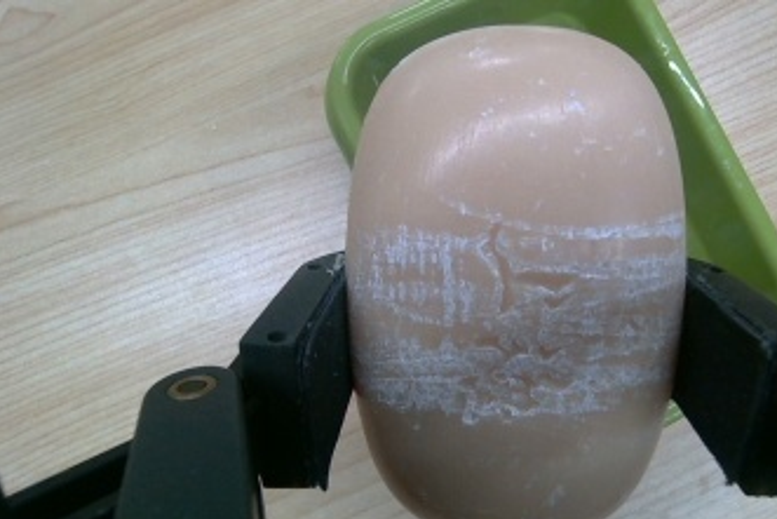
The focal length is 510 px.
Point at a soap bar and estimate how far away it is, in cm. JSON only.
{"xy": [515, 257], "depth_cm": 6.5}
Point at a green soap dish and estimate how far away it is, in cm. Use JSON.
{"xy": [733, 238], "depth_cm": 14.0}
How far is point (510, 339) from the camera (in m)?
0.068
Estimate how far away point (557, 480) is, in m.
0.073
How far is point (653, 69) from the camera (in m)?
0.139
